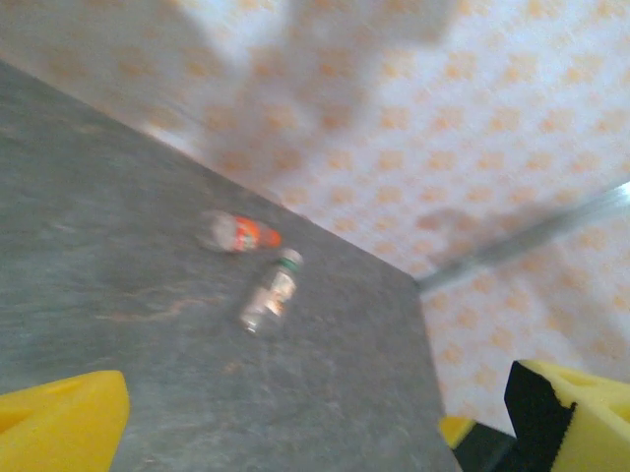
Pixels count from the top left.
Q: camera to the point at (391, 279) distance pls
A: ~96.1 cm
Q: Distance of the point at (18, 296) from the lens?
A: ~40.2 cm
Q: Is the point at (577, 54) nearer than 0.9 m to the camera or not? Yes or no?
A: yes
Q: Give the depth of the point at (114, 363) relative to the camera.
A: ~43.7 cm
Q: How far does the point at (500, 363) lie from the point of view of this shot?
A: ~84.7 cm
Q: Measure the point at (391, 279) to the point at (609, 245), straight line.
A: ~45.4 cm
